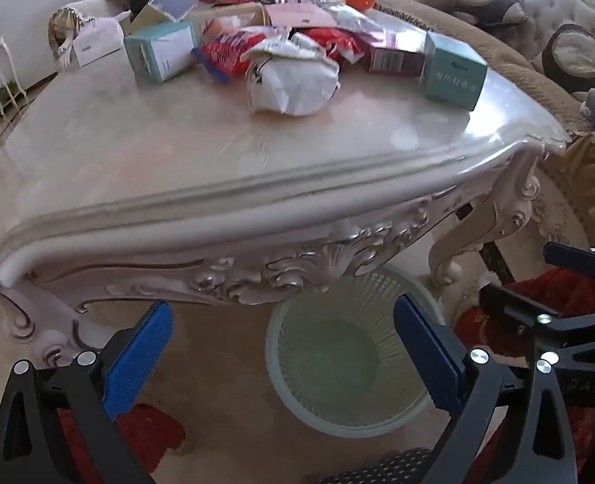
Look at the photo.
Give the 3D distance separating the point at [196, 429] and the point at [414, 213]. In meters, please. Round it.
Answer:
about 0.55 metres
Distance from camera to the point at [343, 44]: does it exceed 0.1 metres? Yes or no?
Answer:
yes
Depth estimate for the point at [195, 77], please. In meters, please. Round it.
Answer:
about 0.20 metres
